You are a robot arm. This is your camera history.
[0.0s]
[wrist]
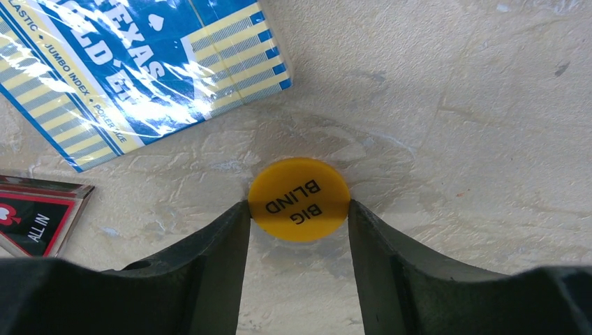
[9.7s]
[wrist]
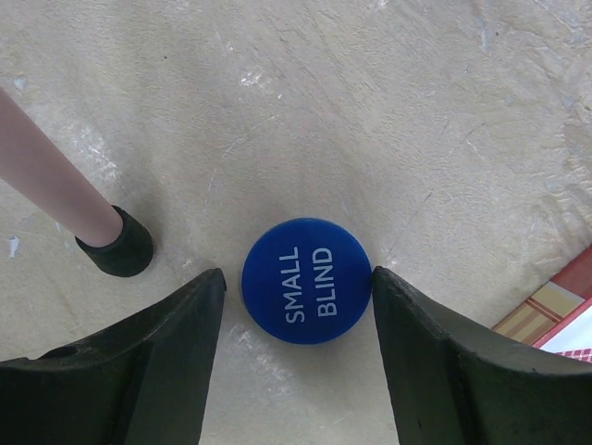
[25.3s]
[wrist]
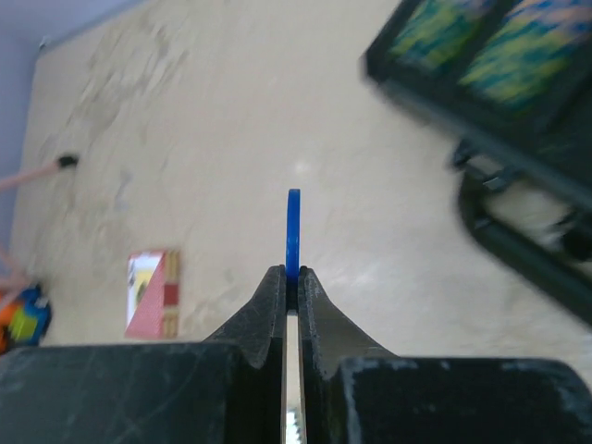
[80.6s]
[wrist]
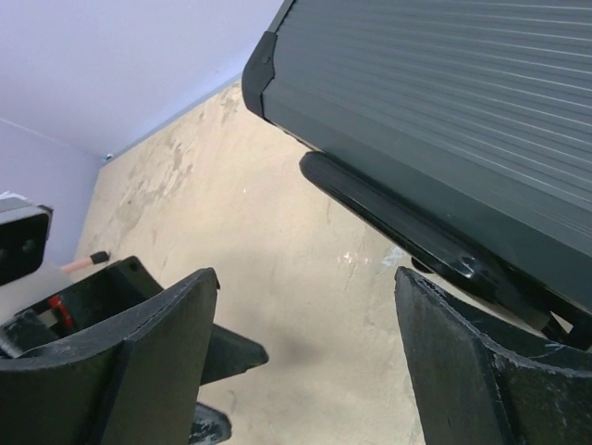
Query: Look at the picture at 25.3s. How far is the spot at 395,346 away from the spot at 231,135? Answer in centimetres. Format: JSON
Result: {"estimate_cm": 25.9}
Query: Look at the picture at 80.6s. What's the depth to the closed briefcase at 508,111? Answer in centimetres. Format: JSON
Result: {"estimate_cm": 12.9}
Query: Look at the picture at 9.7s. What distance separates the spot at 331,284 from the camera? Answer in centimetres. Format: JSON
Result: {"estimate_cm": 14.5}
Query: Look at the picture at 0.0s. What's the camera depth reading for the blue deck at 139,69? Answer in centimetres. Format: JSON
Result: {"estimate_cm": 9.4}
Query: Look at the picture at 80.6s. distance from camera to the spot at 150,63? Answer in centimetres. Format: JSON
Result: {"estimate_cm": 57.4}
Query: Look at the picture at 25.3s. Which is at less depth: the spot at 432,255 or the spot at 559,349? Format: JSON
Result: {"estimate": "spot at 559,349"}
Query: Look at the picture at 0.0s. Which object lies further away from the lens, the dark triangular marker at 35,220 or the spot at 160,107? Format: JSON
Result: {"estimate": "dark triangular marker at 35,220"}
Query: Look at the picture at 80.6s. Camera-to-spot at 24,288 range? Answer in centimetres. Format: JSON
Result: {"estimate_cm": 23.7}
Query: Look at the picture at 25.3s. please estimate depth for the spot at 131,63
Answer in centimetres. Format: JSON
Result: {"estimate_cm": 55.0}
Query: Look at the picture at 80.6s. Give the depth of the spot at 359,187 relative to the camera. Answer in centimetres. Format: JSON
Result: {"estimate_cm": 16.6}
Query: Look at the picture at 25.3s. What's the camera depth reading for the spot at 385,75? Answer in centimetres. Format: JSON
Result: {"estimate_cm": 25.1}
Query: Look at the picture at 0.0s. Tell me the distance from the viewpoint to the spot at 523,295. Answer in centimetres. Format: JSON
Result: {"estimate_cm": 3.7}
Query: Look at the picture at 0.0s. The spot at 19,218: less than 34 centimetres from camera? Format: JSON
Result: {"estimate": true}
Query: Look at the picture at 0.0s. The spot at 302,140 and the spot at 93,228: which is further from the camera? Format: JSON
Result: {"estimate": "spot at 93,228"}
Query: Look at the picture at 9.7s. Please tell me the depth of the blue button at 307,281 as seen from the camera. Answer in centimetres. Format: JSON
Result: {"estimate_cm": 14.4}
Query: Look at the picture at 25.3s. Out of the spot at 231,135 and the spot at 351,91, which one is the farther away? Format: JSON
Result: {"estimate": "spot at 231,135"}
